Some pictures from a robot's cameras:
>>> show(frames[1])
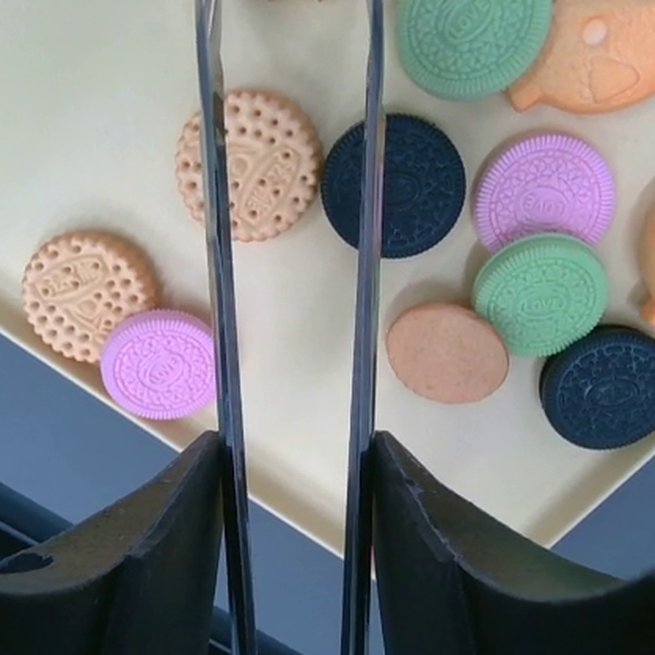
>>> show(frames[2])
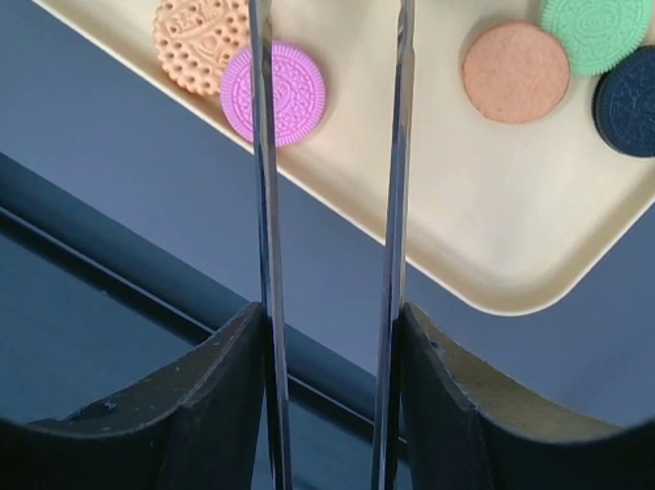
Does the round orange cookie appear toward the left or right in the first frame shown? left
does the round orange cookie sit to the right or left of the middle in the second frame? right
